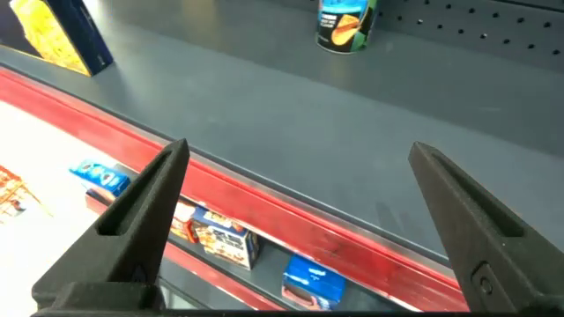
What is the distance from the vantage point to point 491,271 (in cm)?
7.6

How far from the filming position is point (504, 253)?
0.073 meters

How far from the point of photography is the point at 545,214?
0.165 m

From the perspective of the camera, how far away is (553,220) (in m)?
0.163

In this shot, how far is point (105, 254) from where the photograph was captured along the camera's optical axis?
6.9 cm

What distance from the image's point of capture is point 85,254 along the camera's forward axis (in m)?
0.069

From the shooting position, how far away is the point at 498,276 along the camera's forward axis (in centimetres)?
7.4

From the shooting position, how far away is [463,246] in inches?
3.50

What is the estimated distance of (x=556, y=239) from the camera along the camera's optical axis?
158mm

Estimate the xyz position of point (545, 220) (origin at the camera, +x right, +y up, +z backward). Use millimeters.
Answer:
(151, -36, -163)
